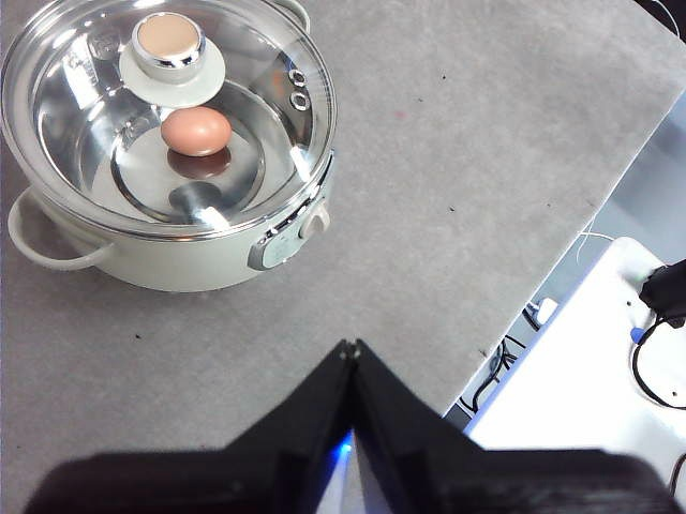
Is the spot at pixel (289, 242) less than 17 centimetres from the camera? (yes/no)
no
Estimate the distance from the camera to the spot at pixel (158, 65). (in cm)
31.0 centimetres
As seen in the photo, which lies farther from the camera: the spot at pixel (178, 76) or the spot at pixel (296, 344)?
the spot at pixel (296, 344)
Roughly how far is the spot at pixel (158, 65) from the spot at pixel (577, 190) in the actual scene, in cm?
48.4 centimetres
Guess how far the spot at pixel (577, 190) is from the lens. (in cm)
58.7 centimetres
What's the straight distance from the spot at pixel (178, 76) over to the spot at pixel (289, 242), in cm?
14.7 centimetres
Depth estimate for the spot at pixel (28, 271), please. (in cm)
43.1 centimetres
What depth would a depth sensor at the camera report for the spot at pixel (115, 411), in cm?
40.5 centimetres
